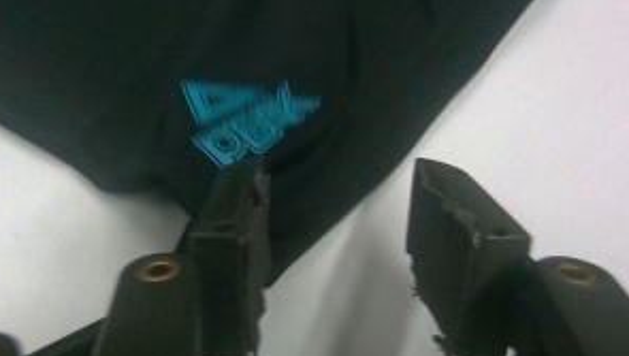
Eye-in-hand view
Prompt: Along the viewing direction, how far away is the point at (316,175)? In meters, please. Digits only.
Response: 0.111

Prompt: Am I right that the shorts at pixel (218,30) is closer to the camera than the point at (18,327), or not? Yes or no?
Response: no

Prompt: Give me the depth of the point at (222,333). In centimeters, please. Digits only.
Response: 7.1

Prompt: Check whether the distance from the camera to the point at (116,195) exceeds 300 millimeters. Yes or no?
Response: no

